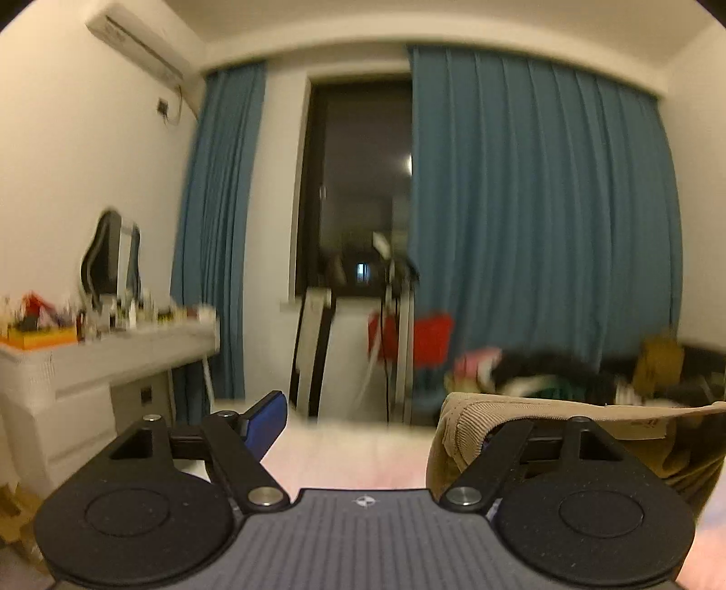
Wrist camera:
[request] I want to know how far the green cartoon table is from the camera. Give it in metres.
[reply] no green cartoon table in view
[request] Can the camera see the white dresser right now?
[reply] yes
